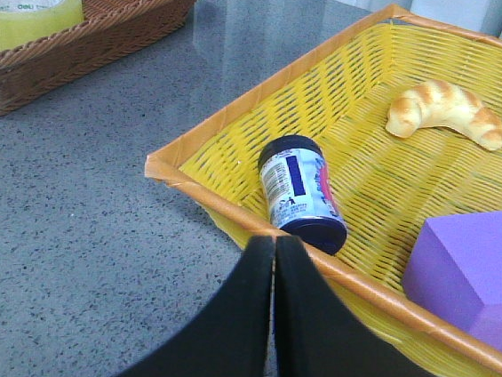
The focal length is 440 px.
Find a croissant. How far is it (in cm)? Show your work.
Pixel: (434, 104)
Edge pixels: (391, 104), (501, 120)
Size in the image = √((501 − 391)² + (120 − 104)²) = 111 px
True size ≈ 10.4 cm
Distance = focal length × true size ÷ size in the image = 440 × 10.4 ÷ 111 = 41.2 cm
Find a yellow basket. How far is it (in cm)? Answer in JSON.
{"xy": [333, 95], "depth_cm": 41.0}
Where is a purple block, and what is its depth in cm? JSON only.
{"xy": [482, 269], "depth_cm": 22.8}
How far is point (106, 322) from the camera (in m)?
0.256
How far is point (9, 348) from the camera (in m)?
0.240
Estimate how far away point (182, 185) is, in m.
0.236
